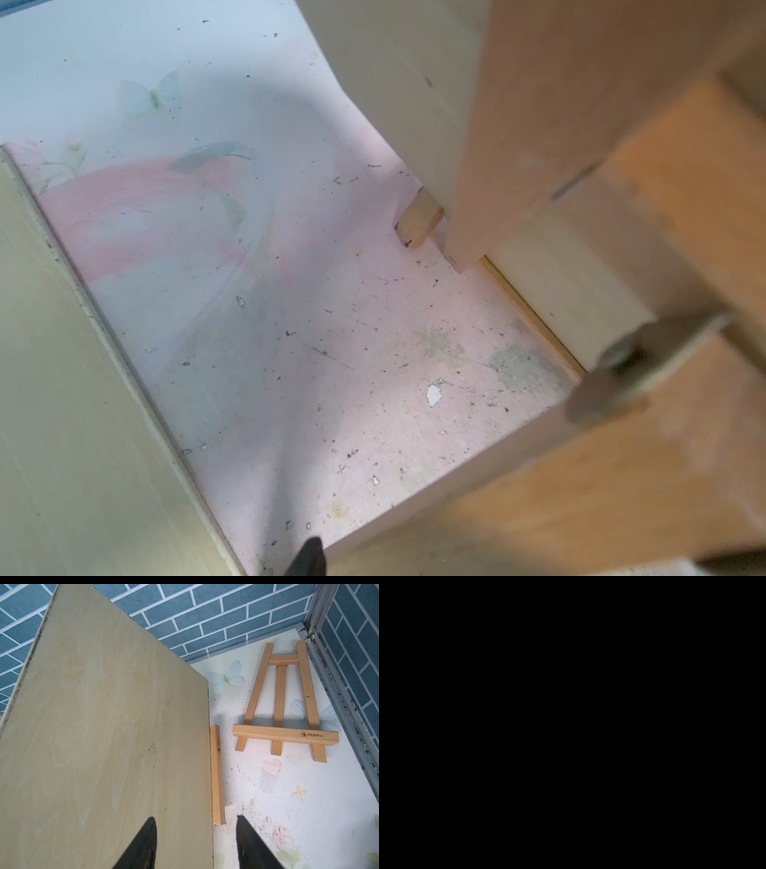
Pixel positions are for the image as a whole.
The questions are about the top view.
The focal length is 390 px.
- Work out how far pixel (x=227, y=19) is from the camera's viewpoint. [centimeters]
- 34.2cm.
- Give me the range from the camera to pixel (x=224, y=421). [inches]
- 8.9in.
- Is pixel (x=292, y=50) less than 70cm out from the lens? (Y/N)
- Y.
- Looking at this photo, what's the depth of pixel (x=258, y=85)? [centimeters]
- 32.0cm.
